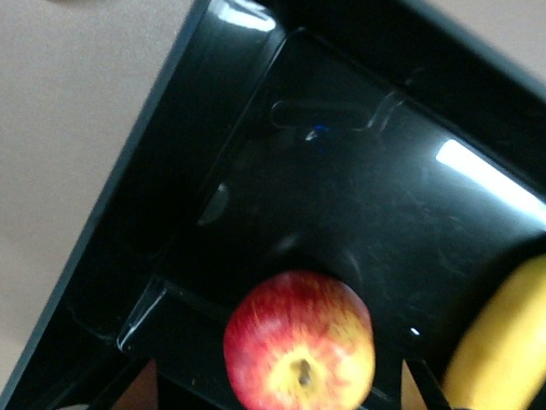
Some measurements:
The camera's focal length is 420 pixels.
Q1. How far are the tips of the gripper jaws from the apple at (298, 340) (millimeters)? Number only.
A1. 20

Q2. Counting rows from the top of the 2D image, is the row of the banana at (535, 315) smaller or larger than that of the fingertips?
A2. smaller

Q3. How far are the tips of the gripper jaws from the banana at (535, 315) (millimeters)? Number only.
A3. 132

